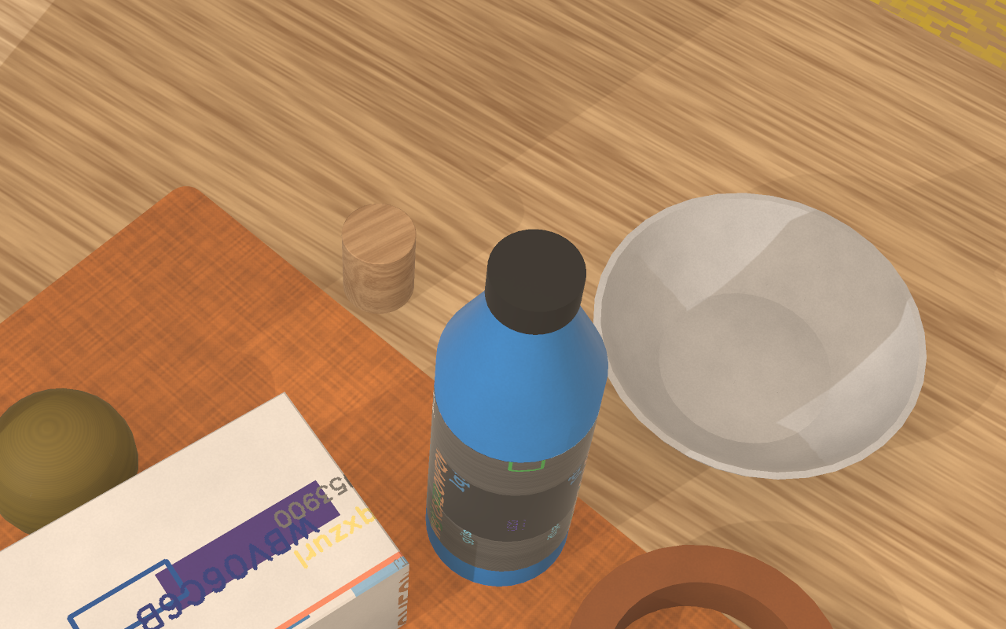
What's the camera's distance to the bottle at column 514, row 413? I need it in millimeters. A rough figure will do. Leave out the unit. 494
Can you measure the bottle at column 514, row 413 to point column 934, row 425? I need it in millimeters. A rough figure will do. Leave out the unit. 241
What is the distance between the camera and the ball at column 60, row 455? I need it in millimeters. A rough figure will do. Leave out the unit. 560
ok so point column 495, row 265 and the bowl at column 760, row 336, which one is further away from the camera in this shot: bowl at column 760, row 336
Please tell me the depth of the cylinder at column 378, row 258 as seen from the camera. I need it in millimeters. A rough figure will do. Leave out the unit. 635
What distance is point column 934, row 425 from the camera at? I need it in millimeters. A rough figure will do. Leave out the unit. 656
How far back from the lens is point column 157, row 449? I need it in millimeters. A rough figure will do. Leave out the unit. 624
